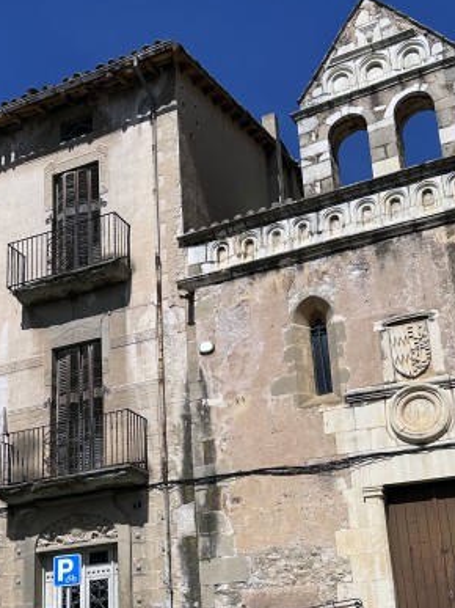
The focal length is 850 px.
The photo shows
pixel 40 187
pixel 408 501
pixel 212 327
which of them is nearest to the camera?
pixel 408 501

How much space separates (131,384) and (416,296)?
16.1 feet

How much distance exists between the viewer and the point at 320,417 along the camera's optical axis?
12829 millimetres

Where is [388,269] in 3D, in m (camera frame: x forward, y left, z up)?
(13.17, -2.41, 0.50)

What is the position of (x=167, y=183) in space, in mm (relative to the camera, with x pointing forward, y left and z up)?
(15631, 1096, 2142)

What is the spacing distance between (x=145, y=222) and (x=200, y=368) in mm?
3075

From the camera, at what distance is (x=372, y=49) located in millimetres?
15097

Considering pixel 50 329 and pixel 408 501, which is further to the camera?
pixel 50 329

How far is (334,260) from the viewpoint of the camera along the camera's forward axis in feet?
44.7

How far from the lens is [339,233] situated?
13755 millimetres

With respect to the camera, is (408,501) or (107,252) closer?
(408,501)

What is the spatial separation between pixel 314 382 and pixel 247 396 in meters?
1.08

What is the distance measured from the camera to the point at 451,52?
14473 mm

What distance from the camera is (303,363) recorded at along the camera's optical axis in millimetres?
13397

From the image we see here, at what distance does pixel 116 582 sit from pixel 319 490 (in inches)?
146

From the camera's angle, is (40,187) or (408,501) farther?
(40,187)

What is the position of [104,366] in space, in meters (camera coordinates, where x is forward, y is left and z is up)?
(14.72, 2.14, -1.09)

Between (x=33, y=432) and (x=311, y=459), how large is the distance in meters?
5.09

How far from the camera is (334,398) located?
12876mm

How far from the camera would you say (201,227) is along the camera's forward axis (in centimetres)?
1558

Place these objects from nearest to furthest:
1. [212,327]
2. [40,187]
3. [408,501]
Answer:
1. [408,501]
2. [212,327]
3. [40,187]

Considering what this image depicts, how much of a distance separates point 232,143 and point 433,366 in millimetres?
7742

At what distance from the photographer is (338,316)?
1328cm
